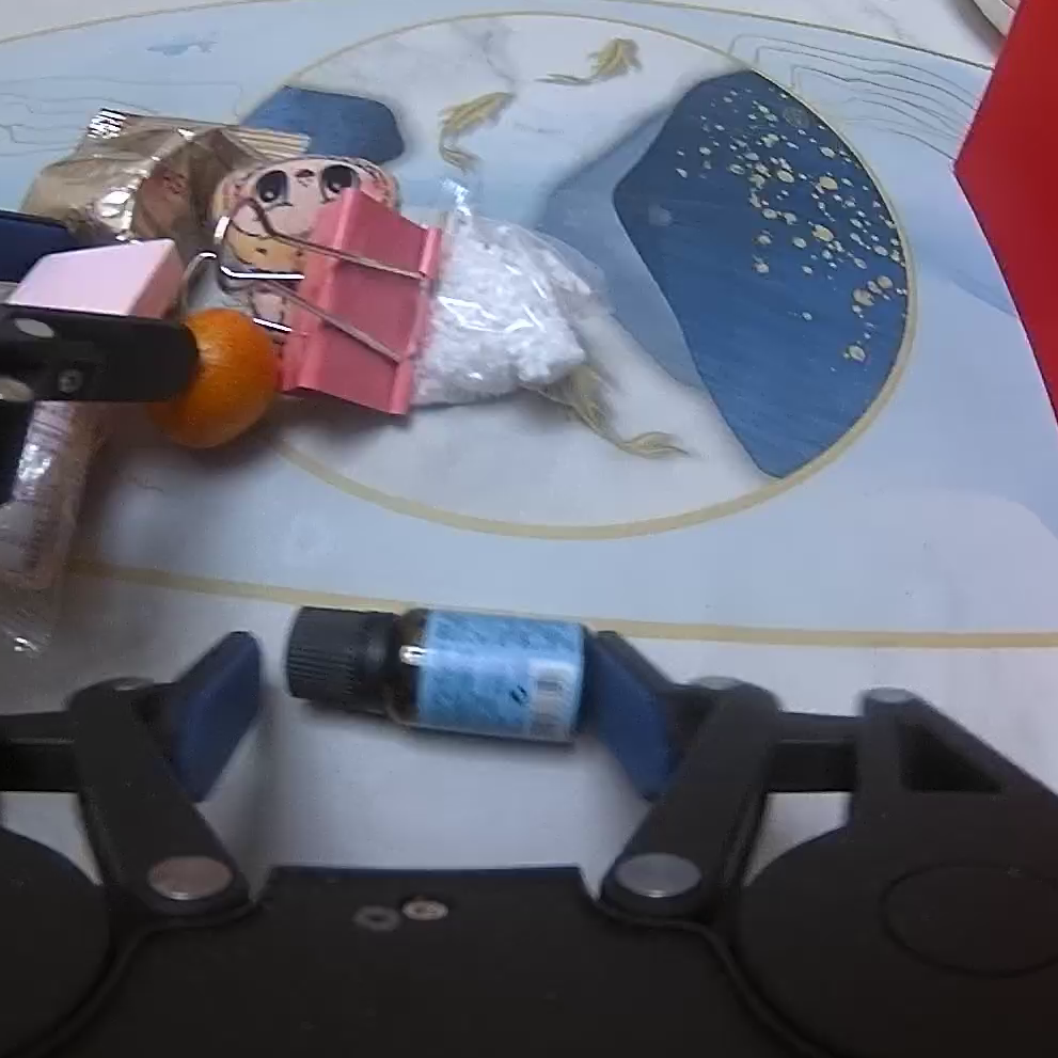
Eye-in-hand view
**Sanity check: how long is the small bottle at <446, 669> really?
A) 10.0 cm
B) 3.1 cm
C) 5.5 cm**
C

**Can you estimate how wide the small bottle at <446, 669> actually is?
A) 7.1 cm
B) 2.2 cm
C) 3.9 cm**
B

